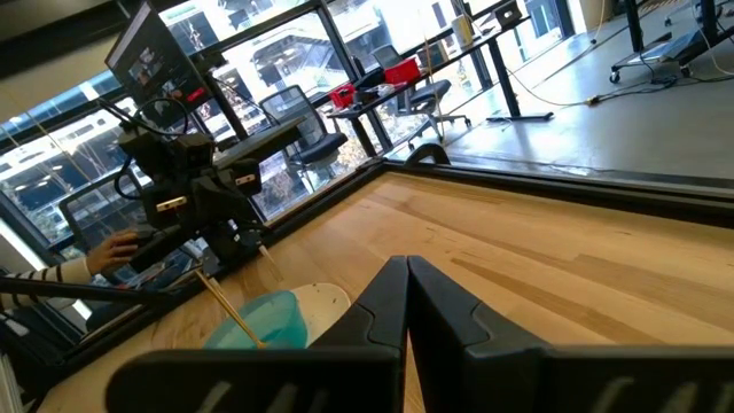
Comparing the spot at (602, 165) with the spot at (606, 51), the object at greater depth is the spot at (606, 51).
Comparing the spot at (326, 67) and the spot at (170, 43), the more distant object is the spot at (326, 67).
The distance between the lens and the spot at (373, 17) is 12.8 ft.
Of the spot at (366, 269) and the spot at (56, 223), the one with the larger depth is the spot at (56, 223).
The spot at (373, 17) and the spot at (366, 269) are 13.1 ft apart.
